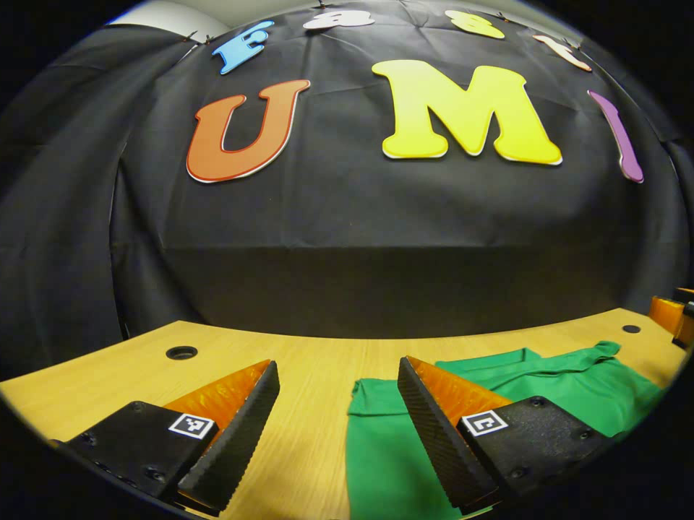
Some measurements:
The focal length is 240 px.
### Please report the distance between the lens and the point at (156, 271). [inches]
15

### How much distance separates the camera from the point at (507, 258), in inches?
12

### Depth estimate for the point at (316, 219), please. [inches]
13

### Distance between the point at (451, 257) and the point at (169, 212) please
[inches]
21

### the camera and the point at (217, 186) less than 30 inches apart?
Yes.

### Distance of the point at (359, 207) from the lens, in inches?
13

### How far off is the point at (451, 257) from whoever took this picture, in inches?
13

